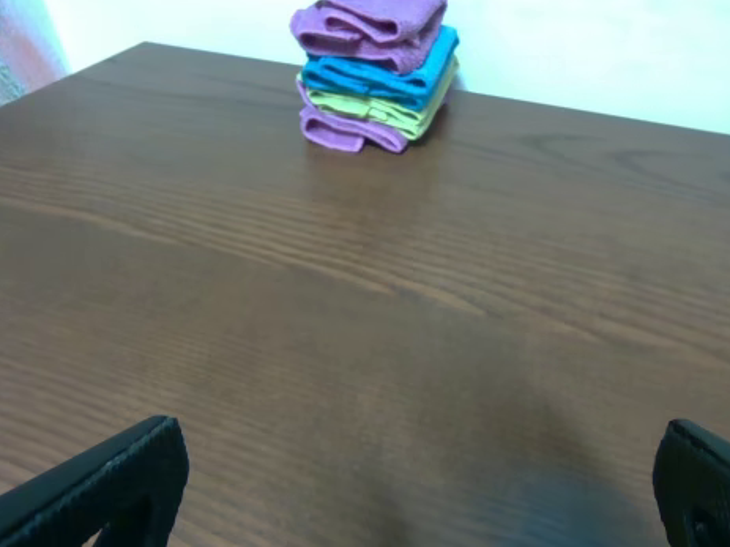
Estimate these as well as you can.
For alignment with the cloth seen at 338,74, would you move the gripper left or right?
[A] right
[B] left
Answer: B
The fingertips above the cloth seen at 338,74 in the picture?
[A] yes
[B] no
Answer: B
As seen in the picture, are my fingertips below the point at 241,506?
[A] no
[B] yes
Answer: A
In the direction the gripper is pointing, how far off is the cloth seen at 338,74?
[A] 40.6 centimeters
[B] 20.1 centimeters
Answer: A
